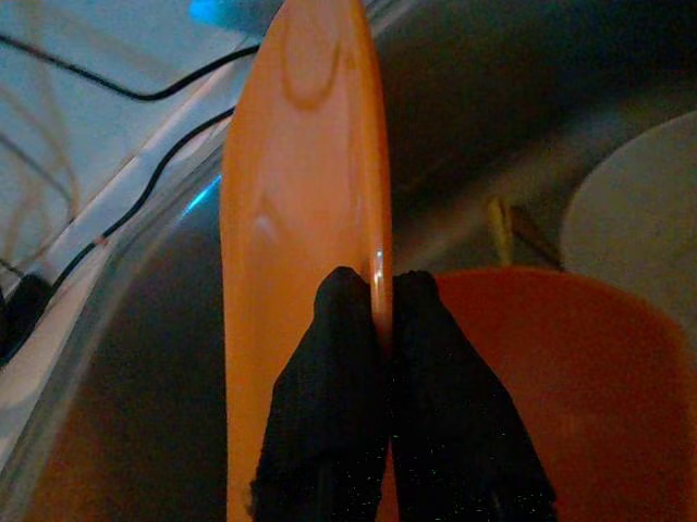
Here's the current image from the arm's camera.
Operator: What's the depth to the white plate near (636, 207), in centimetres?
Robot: 24.7 centimetres
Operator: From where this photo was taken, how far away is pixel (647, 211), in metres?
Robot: 0.245 metres
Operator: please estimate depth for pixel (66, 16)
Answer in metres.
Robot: 0.335 metres
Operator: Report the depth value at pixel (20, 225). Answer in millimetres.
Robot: 450 millimetres
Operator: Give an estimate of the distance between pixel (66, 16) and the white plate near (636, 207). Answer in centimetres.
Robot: 42.6 centimetres
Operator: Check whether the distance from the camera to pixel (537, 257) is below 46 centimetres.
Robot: Yes
